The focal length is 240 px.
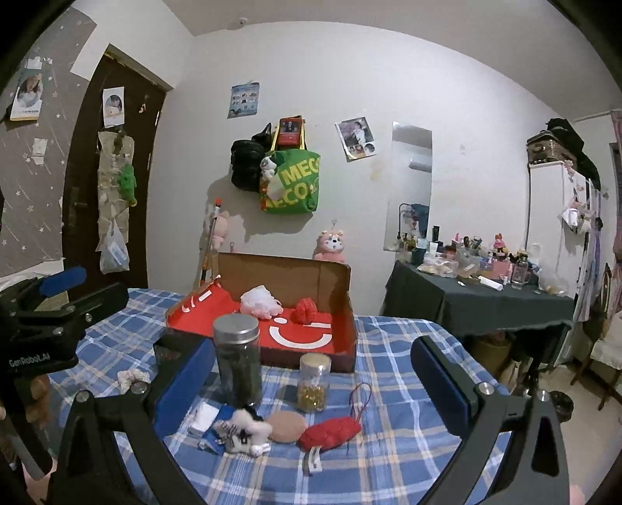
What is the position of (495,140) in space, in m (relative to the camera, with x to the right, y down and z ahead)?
(1.443, -1.014, 1.249)

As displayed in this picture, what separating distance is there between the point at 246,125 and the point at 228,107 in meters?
0.23

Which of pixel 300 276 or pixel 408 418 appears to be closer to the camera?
pixel 408 418

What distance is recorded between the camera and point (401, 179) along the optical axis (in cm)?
137.4

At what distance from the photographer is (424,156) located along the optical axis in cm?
133.1

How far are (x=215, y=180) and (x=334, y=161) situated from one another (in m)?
0.78

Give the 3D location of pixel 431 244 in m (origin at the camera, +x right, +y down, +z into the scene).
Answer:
(0.732, -0.151, 1.326)

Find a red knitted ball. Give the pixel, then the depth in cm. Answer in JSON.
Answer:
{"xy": [306, 310], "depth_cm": 54.2}

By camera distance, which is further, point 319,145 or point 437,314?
point 319,145

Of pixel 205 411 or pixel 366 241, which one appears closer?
pixel 205 411

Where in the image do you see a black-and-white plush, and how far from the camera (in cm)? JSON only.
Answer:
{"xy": [245, 429], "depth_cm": 20.2}

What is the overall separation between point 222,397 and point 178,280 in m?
1.55

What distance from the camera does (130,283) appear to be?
4.489ft

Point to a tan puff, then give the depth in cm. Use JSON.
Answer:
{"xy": [287, 426], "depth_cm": 24.5}

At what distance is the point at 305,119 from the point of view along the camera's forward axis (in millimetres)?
1315

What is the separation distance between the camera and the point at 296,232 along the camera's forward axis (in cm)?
147.1

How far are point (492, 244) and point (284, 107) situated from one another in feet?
5.81

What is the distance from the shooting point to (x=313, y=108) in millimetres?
1296

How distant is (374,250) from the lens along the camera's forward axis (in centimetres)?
147.8

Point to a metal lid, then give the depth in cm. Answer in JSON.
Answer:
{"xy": [236, 328], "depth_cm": 25.6}

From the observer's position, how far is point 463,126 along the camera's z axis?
1.25 meters

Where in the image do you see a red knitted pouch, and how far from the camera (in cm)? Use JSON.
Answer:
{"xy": [331, 433], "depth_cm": 22.0}

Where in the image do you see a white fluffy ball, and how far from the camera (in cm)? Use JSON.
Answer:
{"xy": [259, 301], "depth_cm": 52.7}
